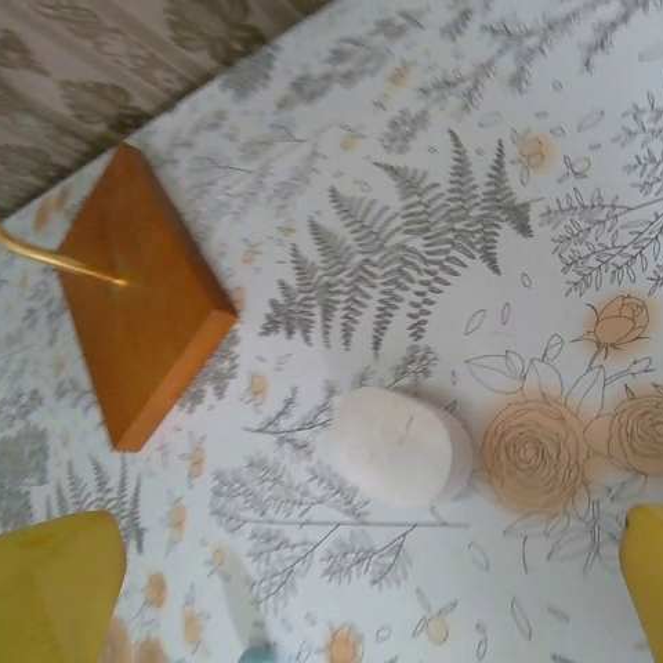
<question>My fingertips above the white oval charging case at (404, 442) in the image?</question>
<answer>no</answer>
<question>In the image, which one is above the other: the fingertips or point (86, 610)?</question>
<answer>the fingertips</answer>
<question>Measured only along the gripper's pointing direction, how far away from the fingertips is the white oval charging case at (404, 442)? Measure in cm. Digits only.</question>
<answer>9.7</answer>
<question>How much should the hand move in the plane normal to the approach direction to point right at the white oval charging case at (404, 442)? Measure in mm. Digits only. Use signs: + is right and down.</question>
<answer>+14, +52</answer>
